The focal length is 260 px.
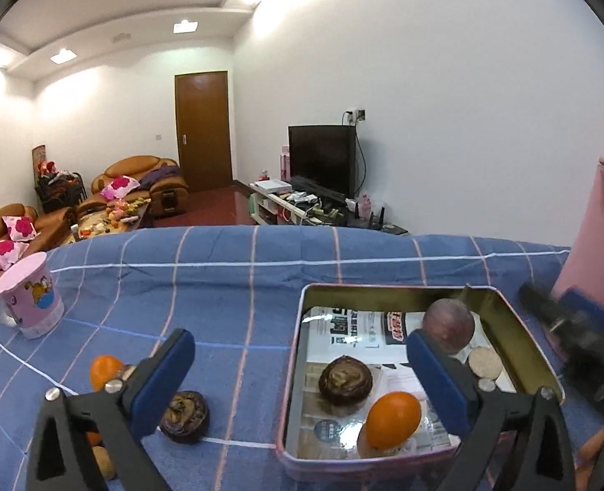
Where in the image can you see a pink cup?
(30,301)

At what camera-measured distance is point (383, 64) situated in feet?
3.771

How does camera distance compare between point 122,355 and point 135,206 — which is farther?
point 135,206

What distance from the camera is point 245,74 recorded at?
304.0cm

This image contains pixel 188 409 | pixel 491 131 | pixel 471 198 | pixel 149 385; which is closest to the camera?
pixel 149 385

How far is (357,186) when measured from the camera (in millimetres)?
1607

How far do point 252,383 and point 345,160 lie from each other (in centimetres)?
146.2

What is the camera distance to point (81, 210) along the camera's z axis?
7.392 feet

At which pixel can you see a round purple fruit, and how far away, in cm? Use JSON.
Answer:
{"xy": [449, 326], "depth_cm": 17.5}

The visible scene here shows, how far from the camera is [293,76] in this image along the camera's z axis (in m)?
1.987

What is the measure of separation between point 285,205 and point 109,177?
294.6cm

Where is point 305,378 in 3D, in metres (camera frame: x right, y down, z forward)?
(0.003, 0.103, 0.180)

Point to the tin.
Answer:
(528, 349)

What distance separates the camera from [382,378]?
0.584 feet

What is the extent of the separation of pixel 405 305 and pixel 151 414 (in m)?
0.223

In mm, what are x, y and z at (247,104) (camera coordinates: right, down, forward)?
(-760, -2000, 3168)

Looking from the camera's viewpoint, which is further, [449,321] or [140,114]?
[140,114]

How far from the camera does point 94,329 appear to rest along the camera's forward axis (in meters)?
0.207

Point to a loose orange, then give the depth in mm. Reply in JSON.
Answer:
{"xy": [105, 372], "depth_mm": 138}

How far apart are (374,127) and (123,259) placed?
1471mm

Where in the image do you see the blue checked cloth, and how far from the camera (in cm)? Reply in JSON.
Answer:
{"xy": [232, 290], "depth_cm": 25.3}

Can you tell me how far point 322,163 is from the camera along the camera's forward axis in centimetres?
166.6
